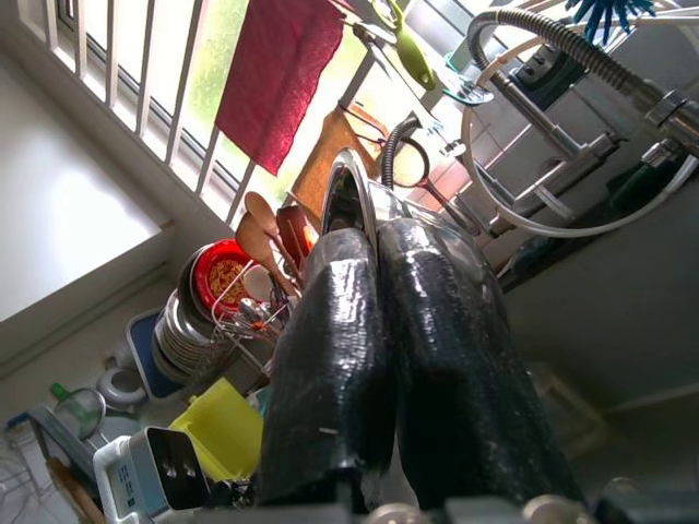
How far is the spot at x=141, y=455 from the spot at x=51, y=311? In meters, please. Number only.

0.977

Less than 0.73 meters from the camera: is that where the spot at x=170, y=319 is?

Nope.

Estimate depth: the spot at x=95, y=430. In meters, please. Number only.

1.023

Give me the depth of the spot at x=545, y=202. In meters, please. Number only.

0.463

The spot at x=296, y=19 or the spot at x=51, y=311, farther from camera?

spot at x=51, y=311

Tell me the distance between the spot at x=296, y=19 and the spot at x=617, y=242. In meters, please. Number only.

0.504

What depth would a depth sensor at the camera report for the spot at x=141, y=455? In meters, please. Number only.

0.197

